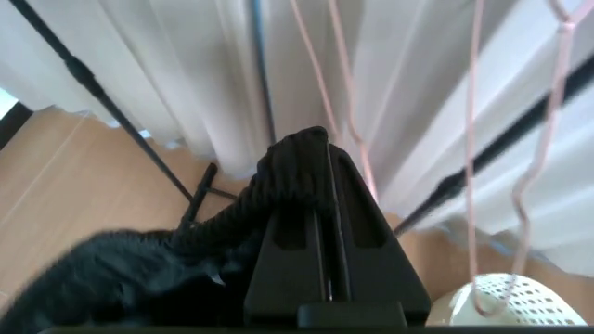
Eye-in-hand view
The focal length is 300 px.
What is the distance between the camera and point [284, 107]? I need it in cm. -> 80.1 cm
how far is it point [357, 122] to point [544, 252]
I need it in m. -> 0.960 m
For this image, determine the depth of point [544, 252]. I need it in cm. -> 115.0 cm
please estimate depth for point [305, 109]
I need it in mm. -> 842 mm
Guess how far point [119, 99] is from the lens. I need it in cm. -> 122.2 cm
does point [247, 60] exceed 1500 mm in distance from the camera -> no
